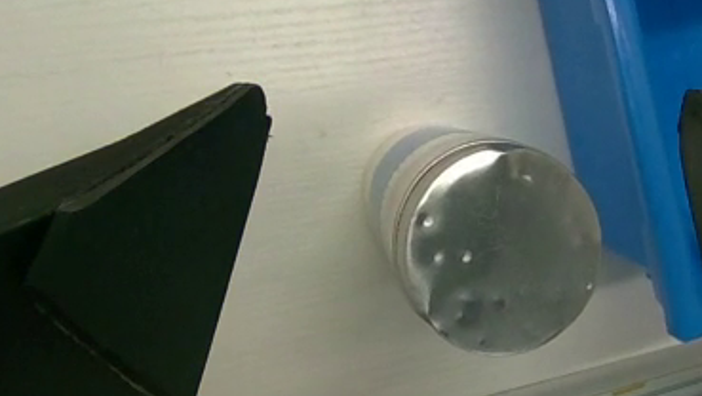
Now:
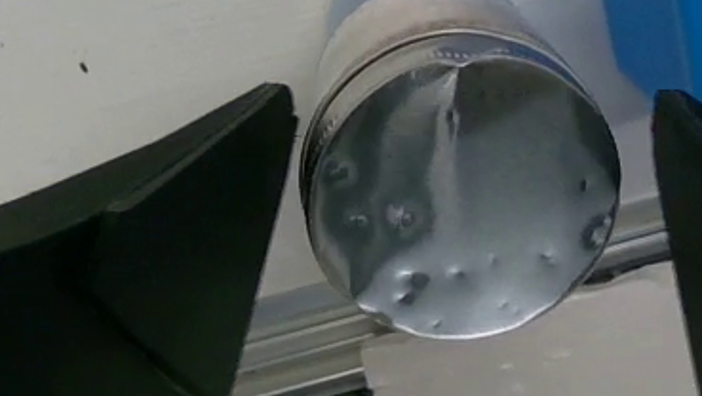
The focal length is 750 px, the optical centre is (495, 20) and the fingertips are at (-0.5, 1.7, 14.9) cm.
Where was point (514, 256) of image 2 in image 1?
[536, 291]
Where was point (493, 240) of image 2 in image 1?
[522, 279]
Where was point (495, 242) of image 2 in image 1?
[523, 280]
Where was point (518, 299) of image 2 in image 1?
[538, 326]
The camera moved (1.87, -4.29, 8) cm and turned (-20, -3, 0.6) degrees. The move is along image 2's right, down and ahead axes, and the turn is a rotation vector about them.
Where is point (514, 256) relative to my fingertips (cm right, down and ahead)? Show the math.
In image 1: (536, 291)
Lens distortion: small
Corrected for the turn = (536, 291) rotated by (20, 3, -0.6) degrees = (574, 18)
Shift in y = 18 - 256 = -238 px
Pixels from centre = 18 - 20 = -2 px
Depth = (focal length * move down - pixels from centre * move ahead) / shift = (750 * (-4.29) - (-2) * 8) / (-238) = (-3217.5 - (-16)) / (-238) = -3201.5 / (-238) = 13.5 cm
Right of the camera = (x - centre x) * depth / focal length = (514 - 495) * 13.5 / 750 = 0.3 cm
Down from the camera = (y - centre y) * depth / focal length = (256 - 20) * 13.5 / 750 = 4.2 cm
Offset = (right, down, depth) - fingertips = (0.3, 4.2, 13.5) - (-0.5, 1.7, 14.9) = (0.8, 2.5, -1.4) cm
Between the fingers? maybe
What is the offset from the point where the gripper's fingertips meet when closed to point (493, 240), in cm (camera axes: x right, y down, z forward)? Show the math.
In image 1: (522, 279)
Lens distortion: small
Corrected for the turn = (522, 279) rotated by (20, 3, -0.6) degrees = (560, 7)
Shift in y = 7 - 240 = -233 px
Pixels from centre = 7 - 20 = -13 px
Depth = (focal length * move down - pixels from centre * move ahead) / shift = (750 * (-4.29) - (-13) * 8) / (-233) = (-3217.5 - (-104)) / (-233) = -3113.5 / (-233) = 13.4 cm
Right of the camera = (x - centre x) * depth / focal length = (493 - 495) * 13.4 / 750 = 0.0 cm
Down from the camera = (y - centre y) * depth / focal length = (240 - 20) * 13.4 / 750 = 3.9 cm
Offset = (right, down, depth) - fingertips = (0.0, 3.9, 13.4) - (-0.5, 1.7, 14.9) = (0.5, 2.2, -1.5) cm
Between the fingers? maybe
